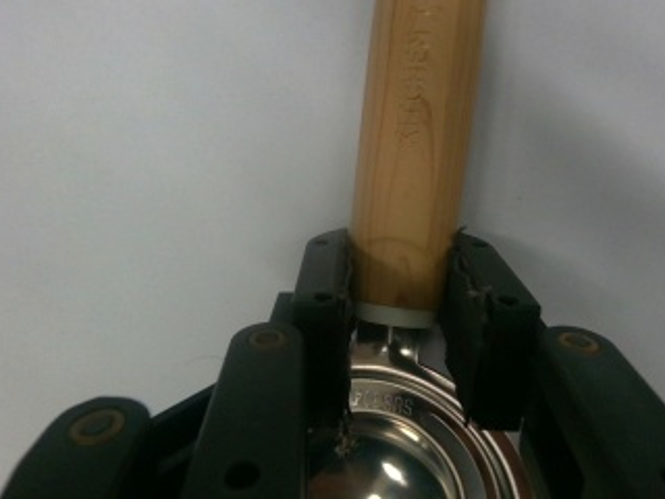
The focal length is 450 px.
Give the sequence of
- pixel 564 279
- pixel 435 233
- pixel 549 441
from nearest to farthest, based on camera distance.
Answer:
pixel 549 441, pixel 435 233, pixel 564 279

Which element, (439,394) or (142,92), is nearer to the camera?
(439,394)

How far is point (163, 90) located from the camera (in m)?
0.12

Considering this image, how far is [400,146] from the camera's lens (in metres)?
0.08

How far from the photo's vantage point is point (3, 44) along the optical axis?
12.0 centimetres

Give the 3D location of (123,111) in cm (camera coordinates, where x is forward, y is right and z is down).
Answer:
(11.8, -5.3, -3.5)

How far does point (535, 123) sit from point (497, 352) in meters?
0.06

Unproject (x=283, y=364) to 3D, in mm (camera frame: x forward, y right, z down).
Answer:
(66, -7, 17)

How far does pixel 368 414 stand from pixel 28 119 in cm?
11.4

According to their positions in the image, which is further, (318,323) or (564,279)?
(564,279)

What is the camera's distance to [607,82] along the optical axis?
0.336 feet

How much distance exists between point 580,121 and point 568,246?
30 mm

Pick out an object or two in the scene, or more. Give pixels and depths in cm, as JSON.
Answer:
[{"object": "ladle", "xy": [414, 136], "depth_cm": 8.3}]

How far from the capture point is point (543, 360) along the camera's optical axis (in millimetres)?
68

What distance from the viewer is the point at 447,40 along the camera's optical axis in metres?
0.08

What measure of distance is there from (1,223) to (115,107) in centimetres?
4.6

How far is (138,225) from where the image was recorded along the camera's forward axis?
0.12 m

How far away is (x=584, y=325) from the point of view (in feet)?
0.36
